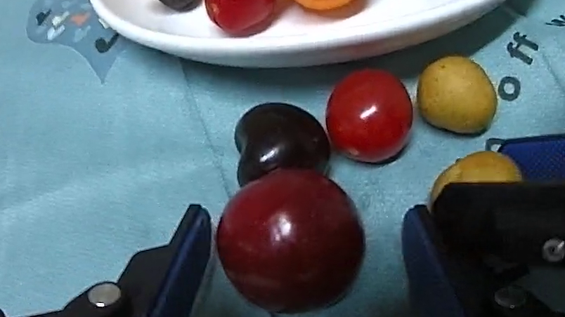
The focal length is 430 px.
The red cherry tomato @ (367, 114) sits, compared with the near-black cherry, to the right in the photo.
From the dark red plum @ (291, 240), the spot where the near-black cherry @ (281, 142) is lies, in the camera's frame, 4 mm left, 19 mm up and 34 mm forward.
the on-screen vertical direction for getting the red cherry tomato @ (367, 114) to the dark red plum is down
